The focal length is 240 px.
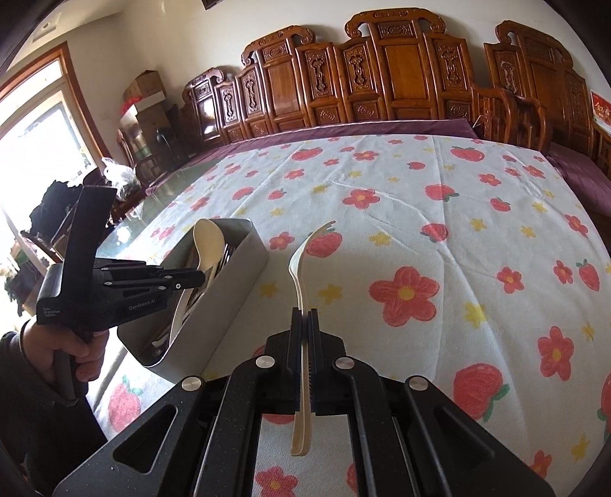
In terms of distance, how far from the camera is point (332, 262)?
27.1 cm

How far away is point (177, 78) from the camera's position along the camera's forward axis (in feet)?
4.430

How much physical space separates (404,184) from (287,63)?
1.245 metres

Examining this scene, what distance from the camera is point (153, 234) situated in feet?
1.645

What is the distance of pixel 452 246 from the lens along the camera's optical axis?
0.233 meters

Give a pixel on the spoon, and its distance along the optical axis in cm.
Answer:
(208, 241), 26.0 cm

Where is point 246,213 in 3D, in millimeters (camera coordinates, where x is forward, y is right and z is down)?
(411, -103, -81)

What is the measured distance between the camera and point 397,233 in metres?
0.271

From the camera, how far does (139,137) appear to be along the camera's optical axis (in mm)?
1437

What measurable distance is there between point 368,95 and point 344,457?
1.321 m

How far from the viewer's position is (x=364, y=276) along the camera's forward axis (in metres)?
0.243

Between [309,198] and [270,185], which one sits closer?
[309,198]

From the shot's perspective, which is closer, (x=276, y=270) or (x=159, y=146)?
(x=276, y=270)

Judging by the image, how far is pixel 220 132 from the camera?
1.512 meters

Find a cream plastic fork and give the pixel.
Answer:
(296, 263)

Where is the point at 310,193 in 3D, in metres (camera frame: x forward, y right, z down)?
(0.398, 0.011, -0.112)

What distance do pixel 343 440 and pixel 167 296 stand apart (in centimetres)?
18.6

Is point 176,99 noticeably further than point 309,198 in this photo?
Yes

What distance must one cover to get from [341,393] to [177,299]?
0.262 metres

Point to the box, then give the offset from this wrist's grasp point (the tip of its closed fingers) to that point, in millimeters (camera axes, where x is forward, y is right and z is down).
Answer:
[229, 291], offset (110, -80, -2)
